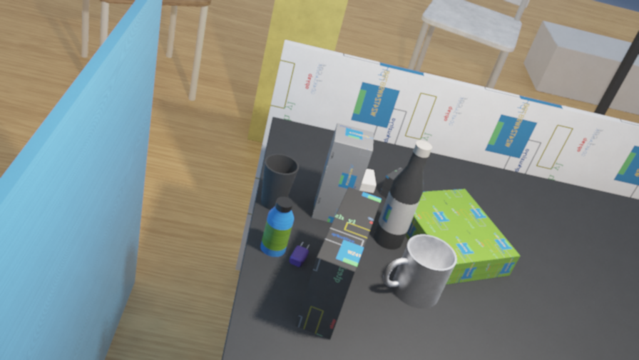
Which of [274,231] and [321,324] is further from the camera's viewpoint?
[274,231]

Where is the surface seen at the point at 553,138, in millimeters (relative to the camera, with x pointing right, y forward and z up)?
(627, 1780, 110)

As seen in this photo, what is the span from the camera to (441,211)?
4.463 ft

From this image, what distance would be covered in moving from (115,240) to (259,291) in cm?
53.6

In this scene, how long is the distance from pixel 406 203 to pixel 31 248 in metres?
0.650

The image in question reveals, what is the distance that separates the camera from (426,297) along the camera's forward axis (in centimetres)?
118.3

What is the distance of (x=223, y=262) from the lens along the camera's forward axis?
2124 millimetres

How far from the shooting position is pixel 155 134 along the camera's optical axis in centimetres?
259.7

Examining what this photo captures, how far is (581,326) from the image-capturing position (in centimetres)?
126.1

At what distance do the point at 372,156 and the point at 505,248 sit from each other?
40.5 cm

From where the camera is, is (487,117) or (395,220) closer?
(395,220)

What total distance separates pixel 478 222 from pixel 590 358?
327mm

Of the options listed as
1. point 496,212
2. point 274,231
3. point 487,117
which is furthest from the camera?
point 487,117

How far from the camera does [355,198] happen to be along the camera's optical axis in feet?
3.771

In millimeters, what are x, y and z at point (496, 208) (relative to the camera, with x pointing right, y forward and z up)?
(404, 1518, -64)

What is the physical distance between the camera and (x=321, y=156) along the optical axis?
1523mm

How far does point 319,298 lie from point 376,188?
47.1 centimetres

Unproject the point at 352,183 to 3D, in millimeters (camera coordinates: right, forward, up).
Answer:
(64, 1277, -8)

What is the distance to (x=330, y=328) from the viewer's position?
1.079 meters

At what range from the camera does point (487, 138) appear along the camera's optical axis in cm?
178.9

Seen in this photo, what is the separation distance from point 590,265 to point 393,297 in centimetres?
49.9

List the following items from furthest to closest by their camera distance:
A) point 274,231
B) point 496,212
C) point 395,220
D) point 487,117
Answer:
1. point 487,117
2. point 496,212
3. point 395,220
4. point 274,231
